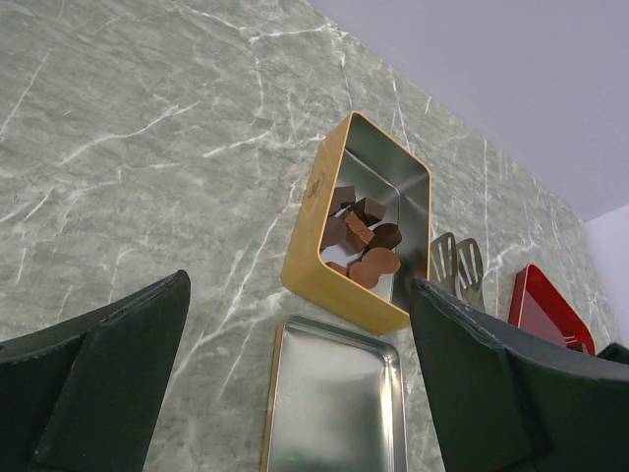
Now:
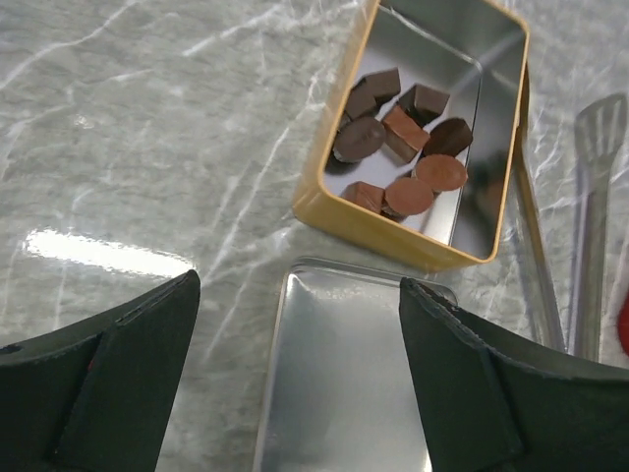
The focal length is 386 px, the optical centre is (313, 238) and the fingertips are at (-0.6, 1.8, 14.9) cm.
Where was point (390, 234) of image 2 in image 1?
[355, 298]
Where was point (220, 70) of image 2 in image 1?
[229, 171]
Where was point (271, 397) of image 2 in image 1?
[272, 429]
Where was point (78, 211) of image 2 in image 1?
[120, 266]
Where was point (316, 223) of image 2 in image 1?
[299, 290]
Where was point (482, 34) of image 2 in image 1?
[399, 171]
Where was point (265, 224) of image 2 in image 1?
[263, 289]
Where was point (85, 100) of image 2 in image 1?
[131, 179]
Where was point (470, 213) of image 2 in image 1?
[400, 293]
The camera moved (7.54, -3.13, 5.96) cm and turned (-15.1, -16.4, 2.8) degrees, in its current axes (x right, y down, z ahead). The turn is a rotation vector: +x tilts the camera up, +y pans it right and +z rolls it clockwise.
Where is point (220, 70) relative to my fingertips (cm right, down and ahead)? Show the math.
Same point in image 1: (229, 171)
Lens distortion: small
Without the rotation = (229, 171) rotated by (15.1, 16.4, -2.8) degrees = (333, 63)
Shift in x = 333 − 220 = 113 px
Pixels from centre = 333 − 313 = 20 px
Depth = (focal length × move right − pixels from centre × move ahead) / shift = (386 × 7.54 − 20 × 5.96) / 113 = (2910.44 − 119.2) / 113 = 2791.24 / 113 = 24.7 cm
Right of the camera ≈ -6.0 cm
Down from the camera ≈ -10.9 cm
Offset = (right, down, depth) − fingertips = (-6.0, -10.9, 24.7) − (-0.6, 1.8, 14.9) = (-5.4, -12.7, 9.8) cm
Is that point where the fingertips would close? no
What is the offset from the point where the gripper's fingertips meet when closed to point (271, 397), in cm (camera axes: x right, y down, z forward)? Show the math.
Same point in image 1: (272, 429)
Lens distortion: small
Without the rotation = (272, 429) rotated by (15.1, 16.4, -2.8) degrees = (389, 315)
Shift in x = 389 − 271 = 118 px
Pixels from centre = 389 − 313 = 76 px
Depth = (focal length × move right − pixels from centre × move ahead) / shift = (386 × 7.54 − 76 × 5.96) / 118 = (2910.44 − 452.96) / 118 = 2457.48 / 118 = 20.8 cm
Right of the camera = (x − centre x) × depth / focal length = (271 − 313) × 20.8 / 386 = -2.3 cm
Down from the camera = (y − centre y) × depth / focal length = (397 − 238) × 20.8 / 386 = 8.6 cm
Offset = (right, down, depth) − fingertips = (-2.3, 8.6, 20.8) − (-0.6, 1.8, 14.9) = (-1.7, 6.8, 5.9) cm
Is that point where the fingertips would close? no
